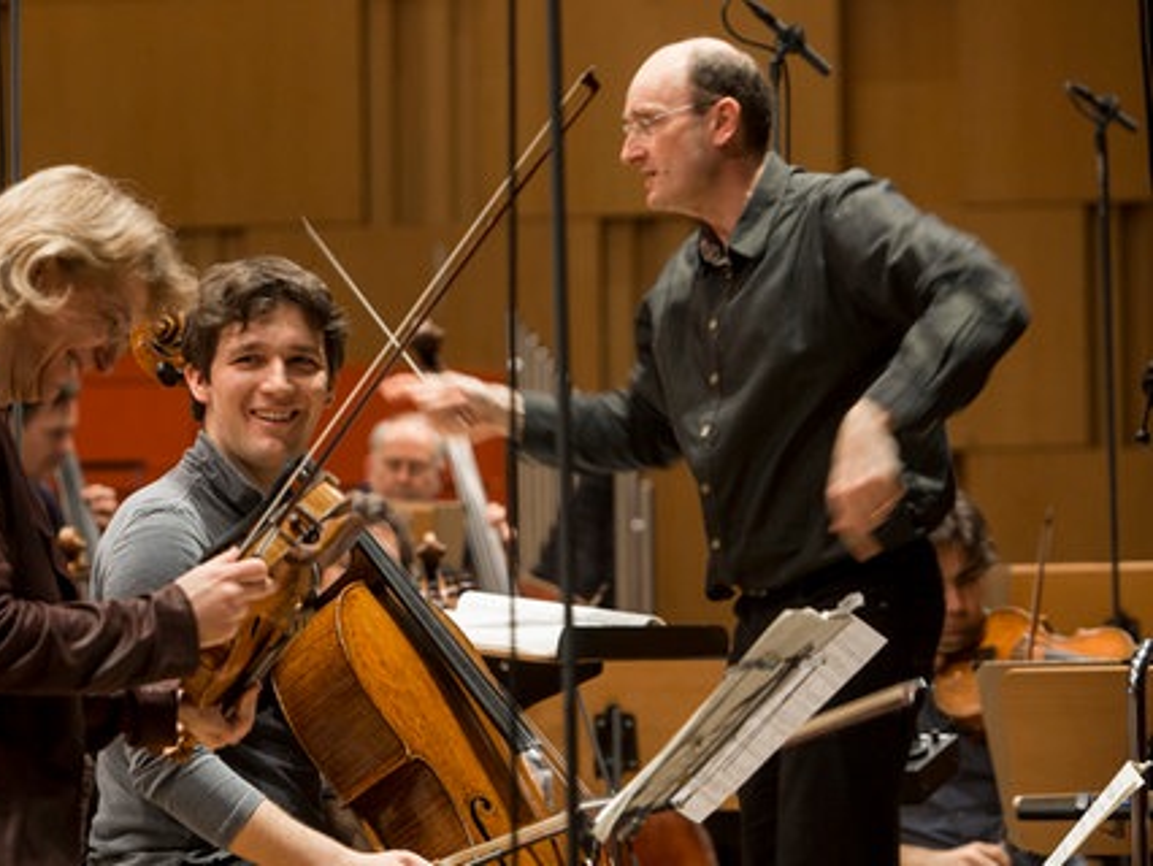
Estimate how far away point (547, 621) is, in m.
6.43
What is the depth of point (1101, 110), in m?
10.65
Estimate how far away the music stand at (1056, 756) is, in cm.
713.7
